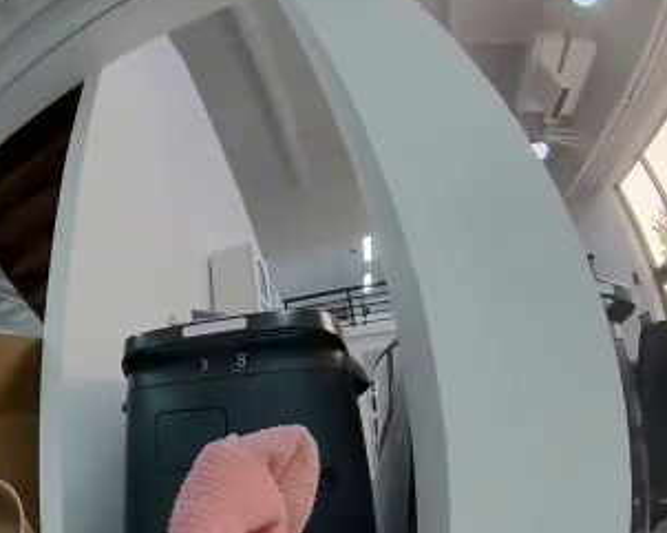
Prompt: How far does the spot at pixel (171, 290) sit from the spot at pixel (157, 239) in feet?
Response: About 0.8 feet

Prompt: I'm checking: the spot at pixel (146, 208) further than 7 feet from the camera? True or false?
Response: False

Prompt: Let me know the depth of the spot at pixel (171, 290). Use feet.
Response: About 4.3 feet

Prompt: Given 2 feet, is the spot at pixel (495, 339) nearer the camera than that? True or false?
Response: True

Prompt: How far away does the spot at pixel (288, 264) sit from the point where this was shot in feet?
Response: About 20.2 feet

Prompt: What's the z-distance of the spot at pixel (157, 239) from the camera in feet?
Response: About 4.4 feet

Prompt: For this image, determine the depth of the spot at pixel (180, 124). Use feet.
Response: About 6.8 feet

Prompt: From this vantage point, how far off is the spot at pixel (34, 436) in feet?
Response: About 1.9 feet

